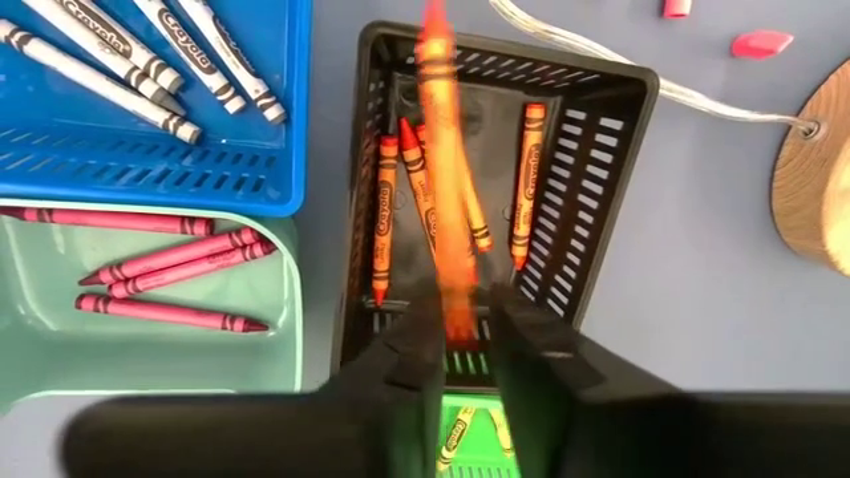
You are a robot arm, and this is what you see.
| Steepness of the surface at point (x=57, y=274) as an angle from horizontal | 2° |
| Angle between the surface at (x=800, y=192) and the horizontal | 88° |
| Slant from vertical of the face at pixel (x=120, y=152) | 9° |
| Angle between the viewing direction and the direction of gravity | 24° |
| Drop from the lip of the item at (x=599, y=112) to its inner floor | 5.3 cm |
